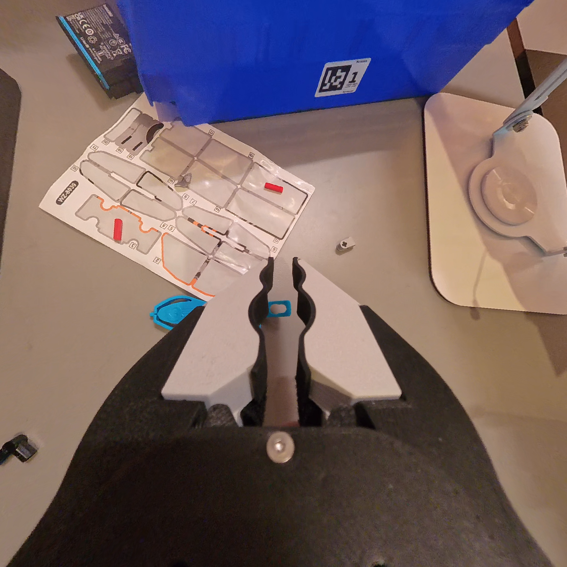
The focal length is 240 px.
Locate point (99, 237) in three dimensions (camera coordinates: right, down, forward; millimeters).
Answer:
(-137, -35, 178)

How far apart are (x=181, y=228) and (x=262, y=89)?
0.411ft

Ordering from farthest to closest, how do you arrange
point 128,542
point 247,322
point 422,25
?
point 422,25
point 247,322
point 128,542

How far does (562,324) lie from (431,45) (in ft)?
0.913

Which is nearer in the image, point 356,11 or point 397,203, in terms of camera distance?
point 356,11

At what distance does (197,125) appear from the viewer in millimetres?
205

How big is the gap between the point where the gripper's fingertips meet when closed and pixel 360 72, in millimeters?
175

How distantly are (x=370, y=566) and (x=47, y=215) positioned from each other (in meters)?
0.250

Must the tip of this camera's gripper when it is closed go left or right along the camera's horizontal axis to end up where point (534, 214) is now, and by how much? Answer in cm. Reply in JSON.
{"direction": "right", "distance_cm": 24.6}

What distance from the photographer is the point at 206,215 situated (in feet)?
0.636

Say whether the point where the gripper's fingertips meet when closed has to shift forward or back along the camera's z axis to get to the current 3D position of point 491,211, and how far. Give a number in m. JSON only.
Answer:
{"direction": "forward", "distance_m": 0.077}

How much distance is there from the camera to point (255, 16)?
0.133 m

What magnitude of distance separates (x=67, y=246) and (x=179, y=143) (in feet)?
0.387

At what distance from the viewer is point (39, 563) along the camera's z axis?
38 millimetres

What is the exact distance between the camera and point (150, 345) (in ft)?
0.563

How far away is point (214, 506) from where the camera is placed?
0.042 m

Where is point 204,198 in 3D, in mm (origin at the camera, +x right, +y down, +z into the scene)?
(-65, -70, 196)

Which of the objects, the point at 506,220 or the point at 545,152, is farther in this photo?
the point at 545,152

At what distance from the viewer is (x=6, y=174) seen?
0.172 m

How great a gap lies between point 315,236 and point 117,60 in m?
0.201

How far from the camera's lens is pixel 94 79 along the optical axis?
19.8 cm

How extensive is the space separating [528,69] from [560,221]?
200 mm

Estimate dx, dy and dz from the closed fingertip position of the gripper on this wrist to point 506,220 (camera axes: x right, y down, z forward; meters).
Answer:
(0.213, -0.046, 0.076)

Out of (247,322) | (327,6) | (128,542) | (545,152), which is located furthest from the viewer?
(545,152)

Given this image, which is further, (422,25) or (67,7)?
(67,7)

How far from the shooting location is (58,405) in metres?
0.156

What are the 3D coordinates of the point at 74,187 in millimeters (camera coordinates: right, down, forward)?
(-158, -73, 181)
